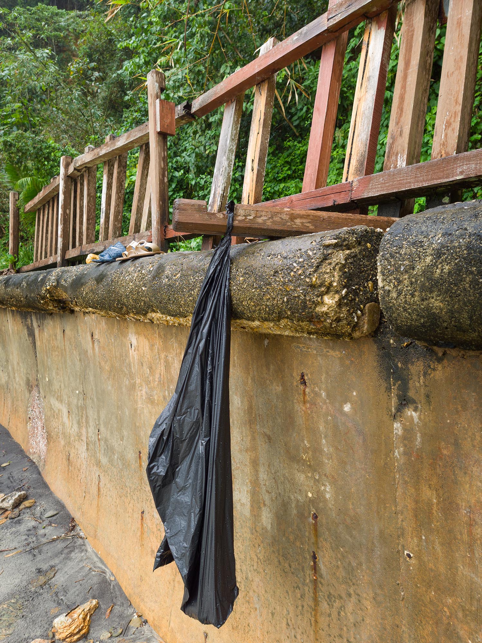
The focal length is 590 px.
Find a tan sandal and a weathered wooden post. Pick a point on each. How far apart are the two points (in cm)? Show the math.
Tan sandal: pixel (139, 250), depth ≈ 270.6 cm
Weathered wooden post: pixel (159, 153), depth ≈ 291.6 cm
Gap in the image plane ≈ 50.8 cm
Depth gap = 291.6 - 270.6 = 21.0 cm
Total distance = √(gap in the image plane² + depth gap²) = √(50.8² + 21.0²) = 55.0 cm
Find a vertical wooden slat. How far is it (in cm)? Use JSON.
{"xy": [258, 137], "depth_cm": 248.7}
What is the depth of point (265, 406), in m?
2.083
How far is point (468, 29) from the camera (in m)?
1.856
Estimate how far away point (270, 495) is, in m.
2.090
